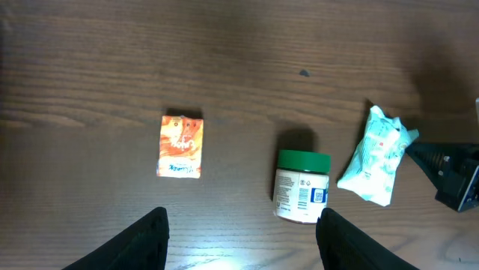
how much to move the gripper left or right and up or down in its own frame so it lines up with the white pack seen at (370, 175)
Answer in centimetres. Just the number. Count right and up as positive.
18, -13

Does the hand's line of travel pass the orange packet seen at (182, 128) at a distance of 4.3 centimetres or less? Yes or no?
no

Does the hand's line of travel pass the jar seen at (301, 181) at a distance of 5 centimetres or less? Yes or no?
no

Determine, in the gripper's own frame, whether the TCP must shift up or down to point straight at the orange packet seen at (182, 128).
down

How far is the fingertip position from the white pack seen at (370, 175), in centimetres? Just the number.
30

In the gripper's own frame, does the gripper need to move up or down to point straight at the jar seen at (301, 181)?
down

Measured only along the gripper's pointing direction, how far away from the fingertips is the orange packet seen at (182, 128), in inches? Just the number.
8

